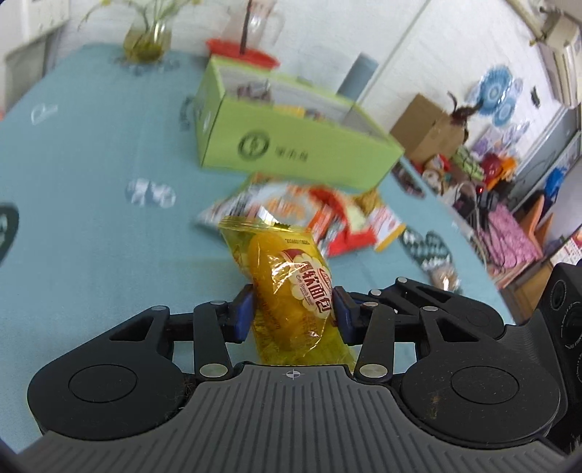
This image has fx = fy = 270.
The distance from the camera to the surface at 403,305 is 6.3 in.
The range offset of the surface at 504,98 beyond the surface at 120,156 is 30.3 in.
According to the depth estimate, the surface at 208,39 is 21.5 in from the camera.
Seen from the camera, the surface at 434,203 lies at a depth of 22.7 in.
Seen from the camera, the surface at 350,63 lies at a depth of 28.6 in.
